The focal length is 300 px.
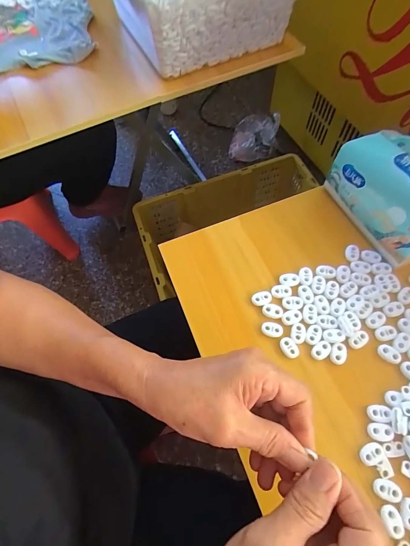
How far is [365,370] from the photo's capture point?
0.999 ft

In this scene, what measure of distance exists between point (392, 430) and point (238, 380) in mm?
182

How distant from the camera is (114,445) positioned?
1.132 feet

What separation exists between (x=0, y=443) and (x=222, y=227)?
0.990 ft

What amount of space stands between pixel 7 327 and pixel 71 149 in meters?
0.388

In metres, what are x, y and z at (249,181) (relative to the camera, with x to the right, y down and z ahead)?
(0.120, -0.248, 0.804)

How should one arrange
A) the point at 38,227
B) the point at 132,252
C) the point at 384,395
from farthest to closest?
the point at 132,252 → the point at 38,227 → the point at 384,395

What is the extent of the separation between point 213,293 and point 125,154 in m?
1.060

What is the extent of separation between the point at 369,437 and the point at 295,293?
15.2 cm

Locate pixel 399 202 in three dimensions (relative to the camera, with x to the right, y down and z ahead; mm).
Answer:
(206, -74, 313)

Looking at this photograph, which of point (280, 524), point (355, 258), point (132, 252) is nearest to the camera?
point (280, 524)

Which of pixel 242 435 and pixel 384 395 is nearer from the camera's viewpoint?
pixel 242 435

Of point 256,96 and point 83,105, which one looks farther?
point 256,96

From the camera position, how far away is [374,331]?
0.317 meters

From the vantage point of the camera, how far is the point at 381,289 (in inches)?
13.13

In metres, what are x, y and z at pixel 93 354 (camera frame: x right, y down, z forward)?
(-0.092, 0.067, 0.244)

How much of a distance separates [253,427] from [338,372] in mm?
146

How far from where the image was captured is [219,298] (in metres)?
0.349

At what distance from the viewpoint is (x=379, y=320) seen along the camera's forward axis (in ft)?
1.048

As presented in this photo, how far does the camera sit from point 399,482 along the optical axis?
261 millimetres

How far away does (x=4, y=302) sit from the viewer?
0.280 m

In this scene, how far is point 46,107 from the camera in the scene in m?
0.503

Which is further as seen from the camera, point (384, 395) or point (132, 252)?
point (132, 252)
